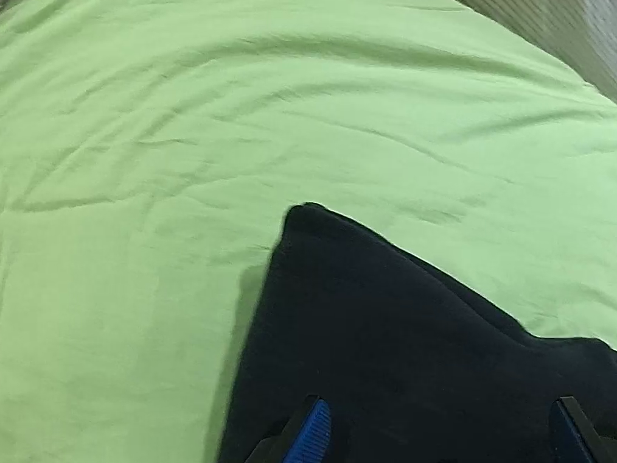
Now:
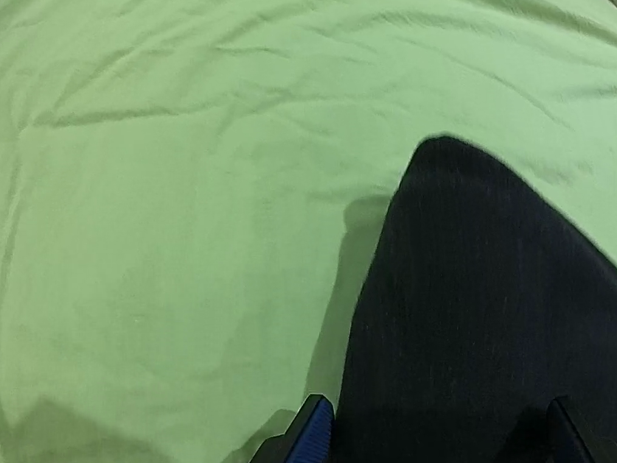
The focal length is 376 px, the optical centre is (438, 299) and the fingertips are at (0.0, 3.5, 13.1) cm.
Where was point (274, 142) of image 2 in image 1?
[184, 218]
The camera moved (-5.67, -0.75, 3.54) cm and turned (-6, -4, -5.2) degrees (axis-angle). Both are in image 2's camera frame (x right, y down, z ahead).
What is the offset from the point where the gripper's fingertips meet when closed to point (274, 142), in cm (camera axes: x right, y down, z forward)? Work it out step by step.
Same point in image 1: (184, 218)
Lens distortion: too large to triangulate
Estimated depth: about 15.1 cm
Right of the camera: about -7.6 cm
Down from the camera: about -7.2 cm
From the fingertips = (right, down, depth) - fingertips = (-7.6, -7.2, 15.1) - (0.0, 3.5, 13.1) = (-7.6, -10.7, 2.0) cm
Between the fingers? no
